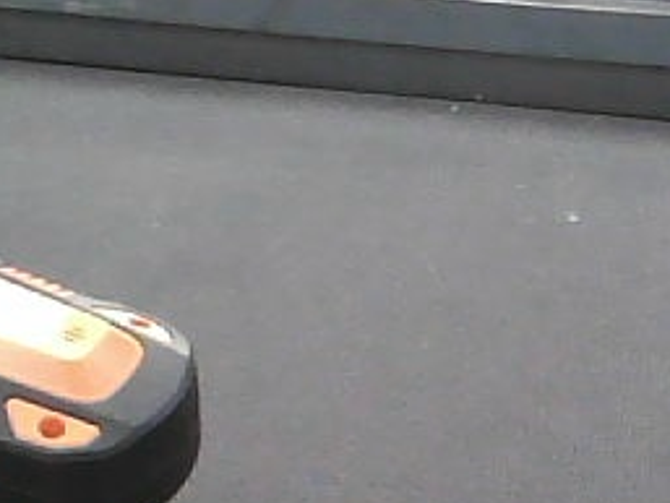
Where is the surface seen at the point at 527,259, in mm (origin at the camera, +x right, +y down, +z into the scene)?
(109, 4, 726)

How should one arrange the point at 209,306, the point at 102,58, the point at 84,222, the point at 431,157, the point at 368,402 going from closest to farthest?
the point at 368,402
the point at 209,306
the point at 84,222
the point at 431,157
the point at 102,58

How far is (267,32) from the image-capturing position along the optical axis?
3.184 ft

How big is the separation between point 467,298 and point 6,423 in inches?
15.72

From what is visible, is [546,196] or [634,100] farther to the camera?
[634,100]

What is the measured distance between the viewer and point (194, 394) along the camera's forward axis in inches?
13.67

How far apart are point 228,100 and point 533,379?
0.422 metres

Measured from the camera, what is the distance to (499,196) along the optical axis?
800mm

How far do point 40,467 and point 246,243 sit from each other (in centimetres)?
44.2

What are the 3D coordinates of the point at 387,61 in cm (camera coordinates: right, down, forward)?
(3.9, -13.9, 95.2)

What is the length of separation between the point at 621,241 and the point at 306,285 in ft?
0.610

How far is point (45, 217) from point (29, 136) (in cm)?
12.7

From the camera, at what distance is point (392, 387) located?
61.6 cm

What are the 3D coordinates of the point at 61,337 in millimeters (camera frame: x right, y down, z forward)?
(-67, 22, 337)

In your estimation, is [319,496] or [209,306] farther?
[209,306]

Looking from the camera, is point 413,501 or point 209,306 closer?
point 413,501

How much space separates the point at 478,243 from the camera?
74.4 cm

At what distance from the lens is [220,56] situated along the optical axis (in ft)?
3.251

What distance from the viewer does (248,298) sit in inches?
27.51

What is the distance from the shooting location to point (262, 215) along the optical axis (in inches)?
31.03

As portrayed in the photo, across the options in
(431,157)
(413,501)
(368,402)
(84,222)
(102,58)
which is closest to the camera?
(413,501)

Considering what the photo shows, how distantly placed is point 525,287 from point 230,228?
0.183 meters

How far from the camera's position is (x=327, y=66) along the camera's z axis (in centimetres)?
96.9
